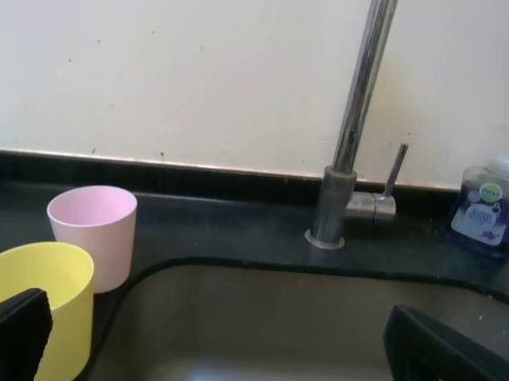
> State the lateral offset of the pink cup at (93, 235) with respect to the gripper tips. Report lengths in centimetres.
10.6 centimeters left.
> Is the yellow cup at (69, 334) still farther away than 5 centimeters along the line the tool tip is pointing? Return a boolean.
True
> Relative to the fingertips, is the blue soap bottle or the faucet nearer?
The faucet.
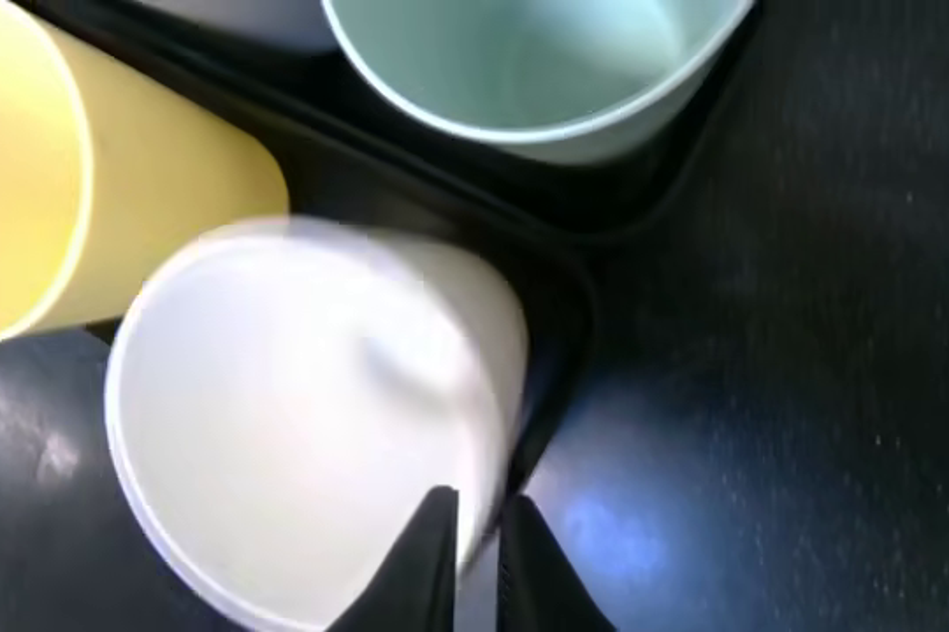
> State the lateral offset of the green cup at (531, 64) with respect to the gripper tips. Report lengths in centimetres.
1.3 centimeters right.
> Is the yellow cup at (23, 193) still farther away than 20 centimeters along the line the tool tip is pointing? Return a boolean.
False
